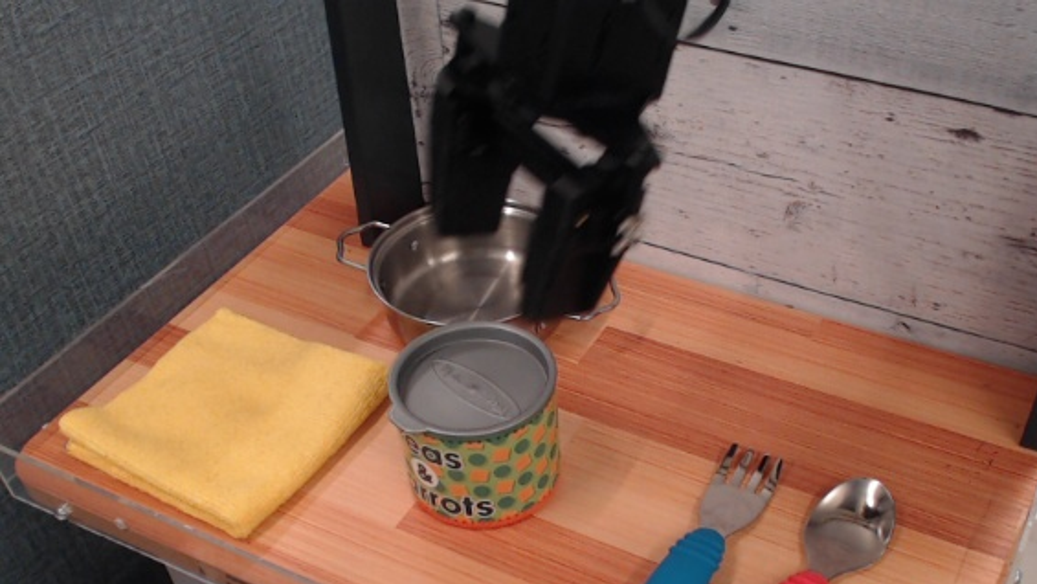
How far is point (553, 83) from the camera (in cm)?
31.6
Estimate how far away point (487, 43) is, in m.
0.346
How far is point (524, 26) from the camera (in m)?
0.317
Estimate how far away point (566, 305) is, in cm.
35.2
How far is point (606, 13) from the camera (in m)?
0.312
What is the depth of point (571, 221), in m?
0.317
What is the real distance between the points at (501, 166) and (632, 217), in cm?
8.0
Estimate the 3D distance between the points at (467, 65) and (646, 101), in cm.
6.3
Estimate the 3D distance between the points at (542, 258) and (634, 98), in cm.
5.7
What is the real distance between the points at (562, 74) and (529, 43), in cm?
1.3
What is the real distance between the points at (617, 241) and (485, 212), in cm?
8.3
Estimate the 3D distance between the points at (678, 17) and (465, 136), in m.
0.078
